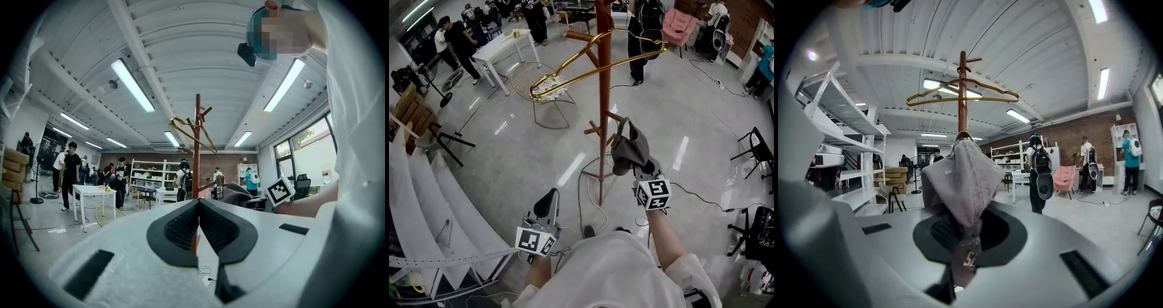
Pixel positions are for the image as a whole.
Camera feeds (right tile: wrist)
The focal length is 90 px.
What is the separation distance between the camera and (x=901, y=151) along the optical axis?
4720mm

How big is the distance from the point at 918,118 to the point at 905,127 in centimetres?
124.7

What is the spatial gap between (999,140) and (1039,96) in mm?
3564

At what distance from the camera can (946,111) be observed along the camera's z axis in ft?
9.826

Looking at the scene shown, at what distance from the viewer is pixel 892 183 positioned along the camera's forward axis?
238.3 cm

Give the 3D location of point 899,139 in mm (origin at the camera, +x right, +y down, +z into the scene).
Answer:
(-4428, -872, 4650)

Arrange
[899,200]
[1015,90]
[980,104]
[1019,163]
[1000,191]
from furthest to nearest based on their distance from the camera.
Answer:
[1019,163]
[1000,191]
[980,104]
[1015,90]
[899,200]

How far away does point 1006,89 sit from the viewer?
192.1cm

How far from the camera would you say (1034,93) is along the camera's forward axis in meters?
1.919

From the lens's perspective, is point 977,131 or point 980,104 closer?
point 980,104

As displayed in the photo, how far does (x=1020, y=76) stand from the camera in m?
1.469

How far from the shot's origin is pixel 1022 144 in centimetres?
361.5

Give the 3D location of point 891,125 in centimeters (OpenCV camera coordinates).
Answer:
(-376.9, -134.7, 333.4)

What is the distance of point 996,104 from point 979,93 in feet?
3.560

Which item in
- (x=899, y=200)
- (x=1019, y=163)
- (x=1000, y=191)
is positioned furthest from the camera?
(x=1019, y=163)

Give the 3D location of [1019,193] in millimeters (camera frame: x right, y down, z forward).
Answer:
(1594, 1333, 2746)

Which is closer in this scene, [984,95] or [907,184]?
[984,95]

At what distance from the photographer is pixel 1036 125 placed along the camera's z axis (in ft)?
10.819

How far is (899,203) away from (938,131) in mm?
4157

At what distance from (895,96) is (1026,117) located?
4634 mm

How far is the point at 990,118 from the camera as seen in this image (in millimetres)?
3650

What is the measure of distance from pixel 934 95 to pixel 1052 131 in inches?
166.11

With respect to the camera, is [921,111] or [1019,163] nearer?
[921,111]
